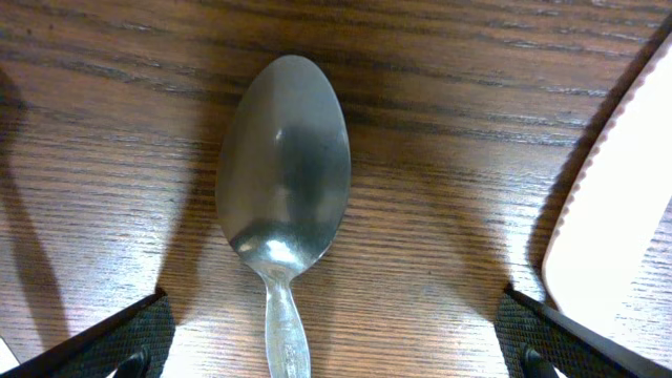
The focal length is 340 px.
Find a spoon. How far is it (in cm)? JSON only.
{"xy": [284, 173], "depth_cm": 6.6}
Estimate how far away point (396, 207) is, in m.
0.083
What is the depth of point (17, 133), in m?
0.076
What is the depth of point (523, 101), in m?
0.072
